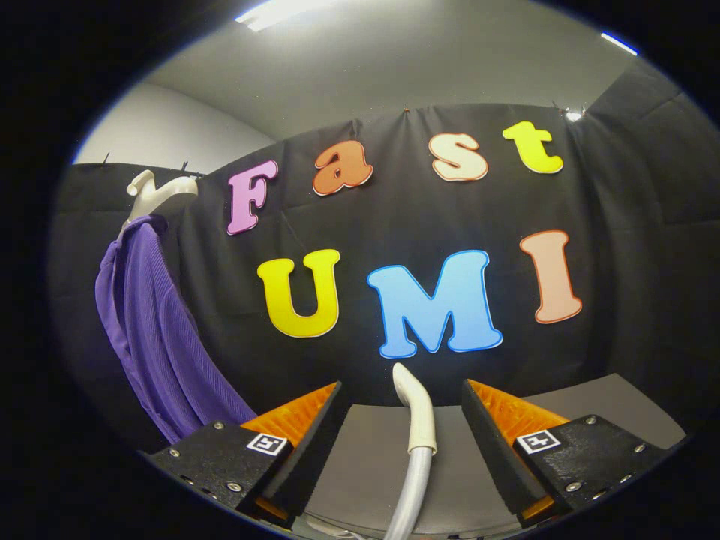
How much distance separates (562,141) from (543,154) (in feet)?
0.416

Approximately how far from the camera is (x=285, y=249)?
846 mm

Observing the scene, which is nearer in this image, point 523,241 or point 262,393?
point 523,241

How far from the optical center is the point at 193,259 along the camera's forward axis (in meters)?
0.930

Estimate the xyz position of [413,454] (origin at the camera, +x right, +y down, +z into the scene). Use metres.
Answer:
(0.048, 0.239, 0.198)

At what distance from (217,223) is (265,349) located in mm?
654

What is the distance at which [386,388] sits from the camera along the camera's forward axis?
2.198 ft

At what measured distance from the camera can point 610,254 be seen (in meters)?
0.410

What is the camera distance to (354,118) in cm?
84.8

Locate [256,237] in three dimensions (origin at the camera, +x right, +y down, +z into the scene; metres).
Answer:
(-0.402, -0.144, 0.887)

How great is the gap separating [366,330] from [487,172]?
0.665 metres

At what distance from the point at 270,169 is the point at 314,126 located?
7.583 ft

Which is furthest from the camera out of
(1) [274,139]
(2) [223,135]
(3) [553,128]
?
(1) [274,139]

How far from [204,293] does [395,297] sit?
81.1 cm

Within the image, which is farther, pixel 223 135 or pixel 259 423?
pixel 223 135

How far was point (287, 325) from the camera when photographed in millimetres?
803

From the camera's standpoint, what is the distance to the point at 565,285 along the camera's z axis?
1.637 feet

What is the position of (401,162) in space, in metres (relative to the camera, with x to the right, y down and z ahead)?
(0.122, -0.407, 0.730)

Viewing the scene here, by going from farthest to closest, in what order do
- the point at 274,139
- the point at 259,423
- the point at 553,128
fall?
the point at 274,139
the point at 553,128
the point at 259,423

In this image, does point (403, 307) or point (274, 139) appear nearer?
point (403, 307)

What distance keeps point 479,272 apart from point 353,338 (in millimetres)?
430

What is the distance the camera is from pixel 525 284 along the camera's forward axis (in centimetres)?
54.9

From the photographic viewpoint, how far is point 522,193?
0.572 m
